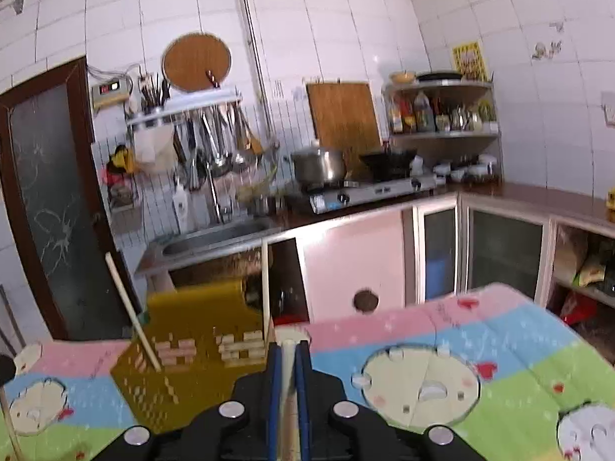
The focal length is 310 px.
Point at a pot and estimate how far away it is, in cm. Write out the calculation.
Position in the image: (319, 168)
Endpoints: (294, 171), (343, 159)
Span in pixels = sqrt((343 - 294)^2 + (171 - 159)^2) = 50 px
True span: about 22.8 cm
Depth = focal length * true span / span in pixels = 310 * 22.8 / 50 = 141.4 cm
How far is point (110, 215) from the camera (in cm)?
140.5
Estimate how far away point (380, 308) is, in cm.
148.8
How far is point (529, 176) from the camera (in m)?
1.361
